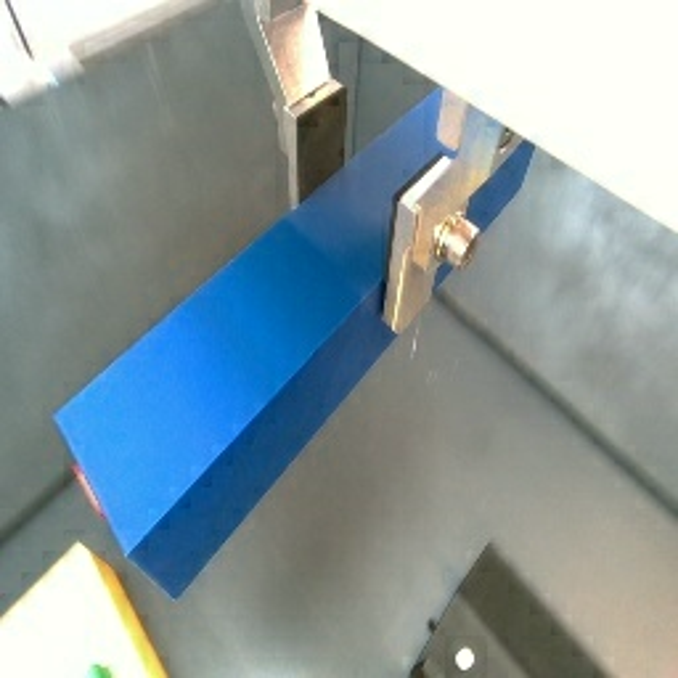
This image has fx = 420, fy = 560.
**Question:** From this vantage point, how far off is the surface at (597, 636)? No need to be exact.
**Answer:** 0.31 m

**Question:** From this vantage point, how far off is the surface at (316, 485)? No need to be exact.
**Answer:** 0.35 m

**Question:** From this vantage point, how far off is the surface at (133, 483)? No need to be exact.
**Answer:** 0.11 m

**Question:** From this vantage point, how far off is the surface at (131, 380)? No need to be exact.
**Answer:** 0.12 m

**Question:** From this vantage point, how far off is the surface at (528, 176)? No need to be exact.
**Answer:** 0.39 m

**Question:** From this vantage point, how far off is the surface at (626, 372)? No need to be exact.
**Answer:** 0.36 m

